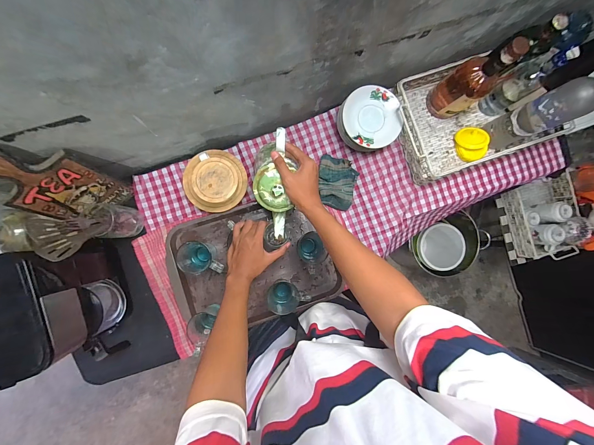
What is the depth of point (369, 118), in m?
0.619
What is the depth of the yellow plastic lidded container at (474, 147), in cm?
69.2
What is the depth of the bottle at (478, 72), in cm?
60.2
